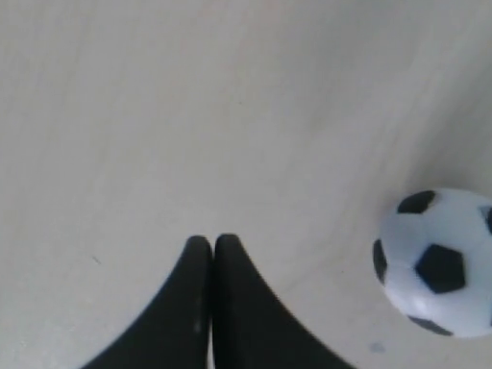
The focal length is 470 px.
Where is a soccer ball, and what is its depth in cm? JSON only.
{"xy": [453, 263], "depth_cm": 10.3}
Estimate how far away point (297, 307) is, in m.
0.149
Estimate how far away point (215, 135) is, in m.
0.136
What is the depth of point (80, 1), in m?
0.130
